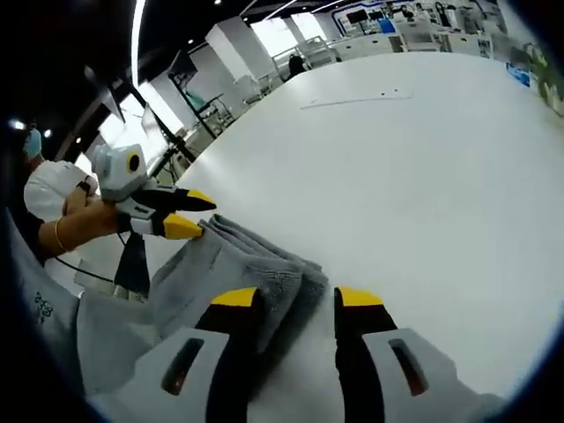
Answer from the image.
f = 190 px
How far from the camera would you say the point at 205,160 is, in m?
0.604 m

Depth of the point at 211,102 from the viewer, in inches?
64.9 in

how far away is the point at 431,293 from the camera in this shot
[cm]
10.0 cm

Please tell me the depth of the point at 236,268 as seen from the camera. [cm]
15.9 cm

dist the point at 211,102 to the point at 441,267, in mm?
2157 mm

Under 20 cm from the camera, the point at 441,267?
Yes

